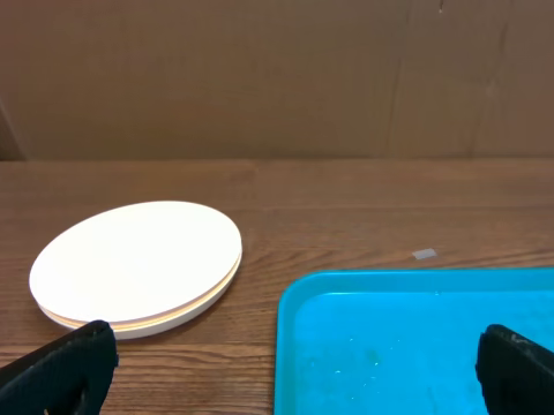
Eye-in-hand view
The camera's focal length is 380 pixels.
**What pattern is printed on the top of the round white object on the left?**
The top of the round white object is plain, with no printed pattern.

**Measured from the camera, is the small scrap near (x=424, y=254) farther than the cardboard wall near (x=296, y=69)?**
No

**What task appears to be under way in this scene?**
The gripper may be about to move something between the round white object and the blue tray, although it is not yet clear which task is intended.

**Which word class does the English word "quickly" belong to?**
It is an adverb.

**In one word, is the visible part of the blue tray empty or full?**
Empty

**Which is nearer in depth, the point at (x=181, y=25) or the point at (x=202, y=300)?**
The point at (x=202, y=300) is the nearer one.

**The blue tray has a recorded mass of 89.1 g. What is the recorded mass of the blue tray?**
89.1 g

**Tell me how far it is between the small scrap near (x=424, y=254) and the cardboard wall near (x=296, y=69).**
Roughly 33 cm in a straight line.

